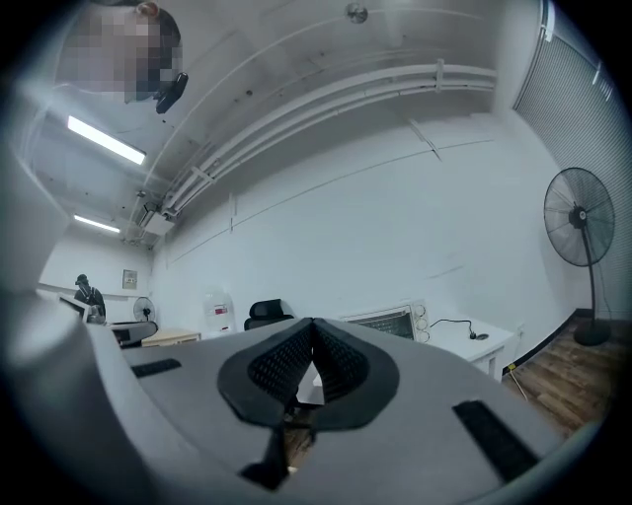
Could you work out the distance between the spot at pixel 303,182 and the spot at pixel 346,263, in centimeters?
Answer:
Looks like 99 cm.
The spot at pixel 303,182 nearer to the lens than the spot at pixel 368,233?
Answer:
no
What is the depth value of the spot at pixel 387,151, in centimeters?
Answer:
Looks like 127 cm.
